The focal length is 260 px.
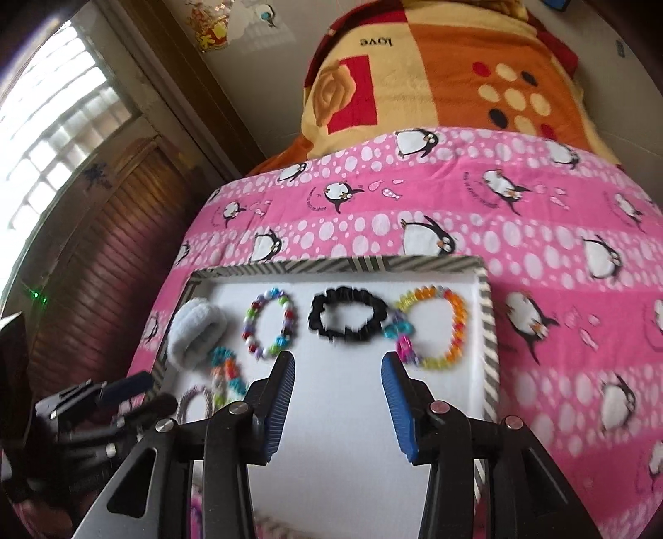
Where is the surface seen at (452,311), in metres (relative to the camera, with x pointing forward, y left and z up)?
(0.190, -0.095, -0.015)

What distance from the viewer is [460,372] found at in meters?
0.167

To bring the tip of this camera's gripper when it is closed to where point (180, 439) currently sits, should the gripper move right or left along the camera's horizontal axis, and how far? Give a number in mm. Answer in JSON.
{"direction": "left", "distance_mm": 51}

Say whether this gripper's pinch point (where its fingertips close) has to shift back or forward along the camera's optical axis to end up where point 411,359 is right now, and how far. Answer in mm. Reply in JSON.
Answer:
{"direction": "forward", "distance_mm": 54}

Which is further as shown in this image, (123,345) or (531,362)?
(123,345)

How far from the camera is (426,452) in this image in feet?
0.202

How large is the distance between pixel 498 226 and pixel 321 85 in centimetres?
36.6

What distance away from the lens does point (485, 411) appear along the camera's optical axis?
0.128 metres

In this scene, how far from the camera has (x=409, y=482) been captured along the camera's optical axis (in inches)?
5.47

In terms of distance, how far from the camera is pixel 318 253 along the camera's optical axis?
0.268 meters

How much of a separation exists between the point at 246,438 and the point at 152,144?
62.4 centimetres

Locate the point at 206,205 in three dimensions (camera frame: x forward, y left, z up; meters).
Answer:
(0.423, 0.245, 0.169)

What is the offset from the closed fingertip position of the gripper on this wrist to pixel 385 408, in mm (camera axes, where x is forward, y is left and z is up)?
(45, -37, -49)

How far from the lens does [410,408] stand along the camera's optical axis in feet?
0.252

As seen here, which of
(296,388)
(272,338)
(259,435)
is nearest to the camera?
(259,435)

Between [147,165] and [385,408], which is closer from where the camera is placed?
[385,408]

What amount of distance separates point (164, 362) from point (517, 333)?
0.363 m

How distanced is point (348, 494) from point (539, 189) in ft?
1.092

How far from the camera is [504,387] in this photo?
5.86 inches

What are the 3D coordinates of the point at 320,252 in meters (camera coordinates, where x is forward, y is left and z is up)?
(0.268, 0.015, 0.044)

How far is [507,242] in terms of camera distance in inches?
7.55

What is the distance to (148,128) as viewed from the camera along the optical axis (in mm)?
362

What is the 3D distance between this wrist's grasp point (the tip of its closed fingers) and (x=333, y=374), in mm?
79

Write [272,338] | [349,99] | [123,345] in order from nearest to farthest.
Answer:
[272,338]
[349,99]
[123,345]

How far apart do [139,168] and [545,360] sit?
70.5cm

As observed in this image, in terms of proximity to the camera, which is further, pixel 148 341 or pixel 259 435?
pixel 148 341

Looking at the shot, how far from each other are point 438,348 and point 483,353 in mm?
37
